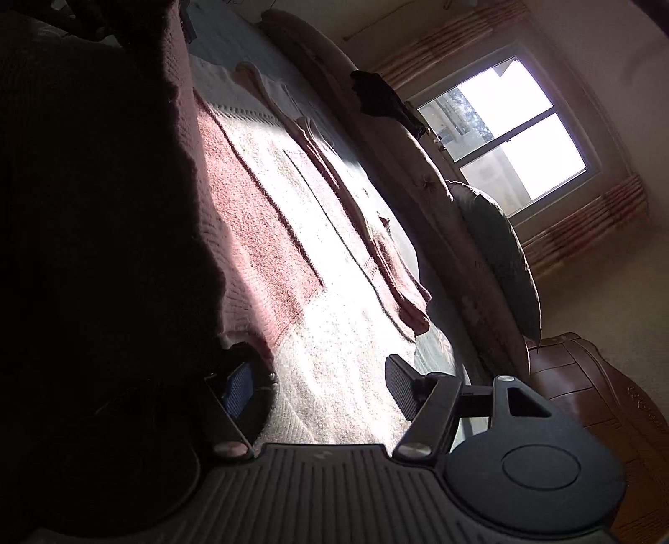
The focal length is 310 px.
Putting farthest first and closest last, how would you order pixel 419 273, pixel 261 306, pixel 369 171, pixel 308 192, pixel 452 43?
pixel 452 43, pixel 369 171, pixel 419 273, pixel 308 192, pixel 261 306

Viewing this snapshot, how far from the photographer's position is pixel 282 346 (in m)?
0.180

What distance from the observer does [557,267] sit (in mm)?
2086

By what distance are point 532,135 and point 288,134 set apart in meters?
2.830

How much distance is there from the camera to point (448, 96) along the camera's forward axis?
2279 millimetres

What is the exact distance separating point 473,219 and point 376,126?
0.480 meters

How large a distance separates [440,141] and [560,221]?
1.273 metres

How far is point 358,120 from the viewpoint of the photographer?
1020 mm

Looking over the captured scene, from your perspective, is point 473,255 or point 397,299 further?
point 473,255

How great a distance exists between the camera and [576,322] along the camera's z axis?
5.367 feet

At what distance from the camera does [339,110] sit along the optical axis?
1030 mm

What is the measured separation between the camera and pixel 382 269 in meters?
0.435

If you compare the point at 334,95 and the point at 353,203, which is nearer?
the point at 353,203

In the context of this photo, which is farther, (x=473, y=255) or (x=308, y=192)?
(x=473, y=255)

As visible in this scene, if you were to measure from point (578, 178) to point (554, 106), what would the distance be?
70.2 cm

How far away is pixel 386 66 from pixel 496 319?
2296mm

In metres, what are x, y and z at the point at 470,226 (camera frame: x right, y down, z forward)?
(0.528, -0.226, 1.028)

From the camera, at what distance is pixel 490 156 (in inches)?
91.23

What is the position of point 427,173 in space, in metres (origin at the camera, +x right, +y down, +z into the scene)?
(0.369, -0.411, 1.025)

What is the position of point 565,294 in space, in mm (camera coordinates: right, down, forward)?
(1995, 51, 2019)

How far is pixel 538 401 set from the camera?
6.9 centimetres

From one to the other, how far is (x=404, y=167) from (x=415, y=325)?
0.777m

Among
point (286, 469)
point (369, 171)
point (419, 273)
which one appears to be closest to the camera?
point (286, 469)
